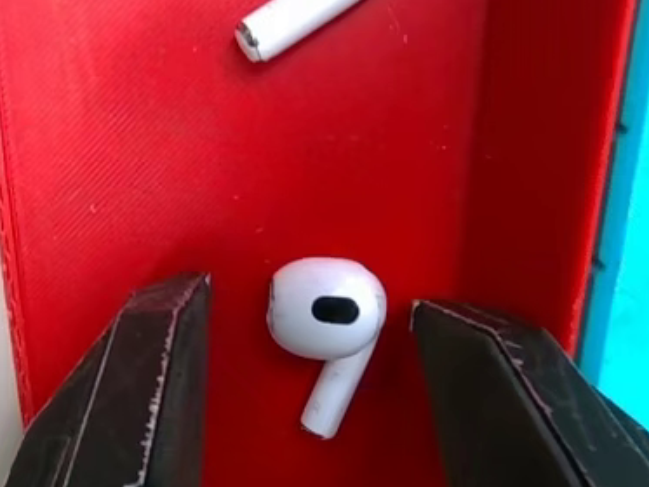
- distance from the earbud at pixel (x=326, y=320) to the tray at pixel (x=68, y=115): 4.5 cm
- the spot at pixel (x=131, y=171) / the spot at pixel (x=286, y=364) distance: 3.8 cm
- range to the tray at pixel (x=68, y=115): 9.1 cm
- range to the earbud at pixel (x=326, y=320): 9.6 cm
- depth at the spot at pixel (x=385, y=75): 9.9 cm
